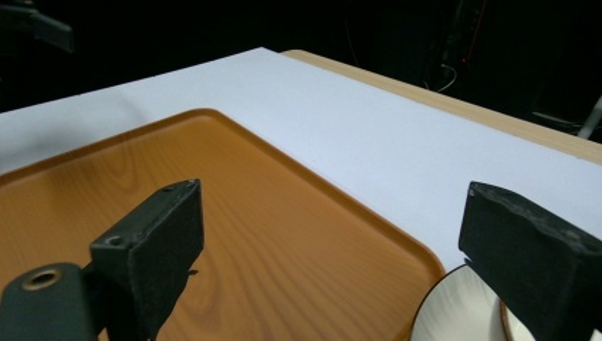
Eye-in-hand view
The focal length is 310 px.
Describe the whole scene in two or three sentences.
A brown tray with a wood-grain pattern lies on a white tabletop, with pale dishware rimmed in brown partly visible at the bottom right. Two dark gripper fingers reach in from the lower left and lower right. The area beyond the table is very dark, with a few cables faintly visible.
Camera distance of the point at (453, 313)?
approximately 7.2 inches
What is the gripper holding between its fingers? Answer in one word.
Nothing
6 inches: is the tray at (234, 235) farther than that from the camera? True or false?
true
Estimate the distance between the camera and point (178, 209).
approximately 2.9 inches
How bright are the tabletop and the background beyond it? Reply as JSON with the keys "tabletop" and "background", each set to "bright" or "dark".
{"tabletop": "bright", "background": "dark"}
